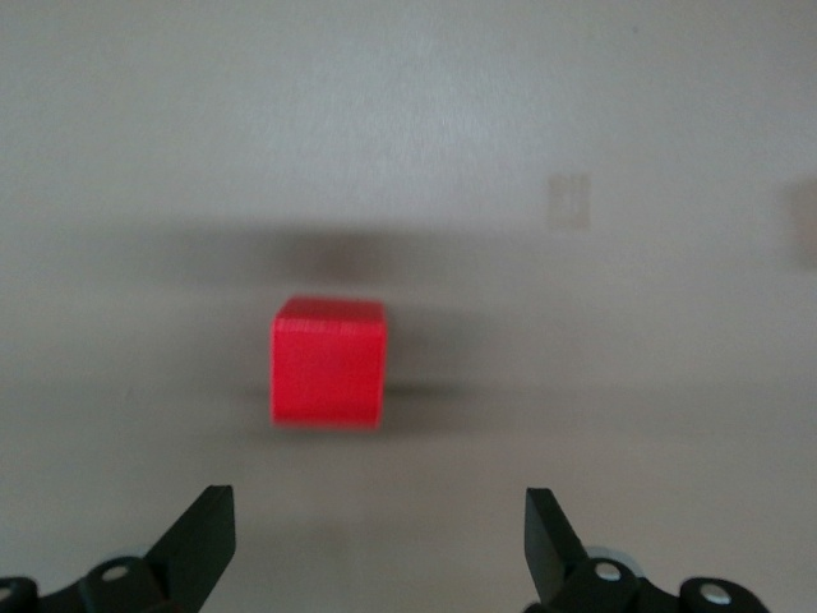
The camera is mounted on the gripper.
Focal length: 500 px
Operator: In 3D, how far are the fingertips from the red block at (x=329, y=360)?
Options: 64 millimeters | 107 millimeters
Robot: 64 millimeters
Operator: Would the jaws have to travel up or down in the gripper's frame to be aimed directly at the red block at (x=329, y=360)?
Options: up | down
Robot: up
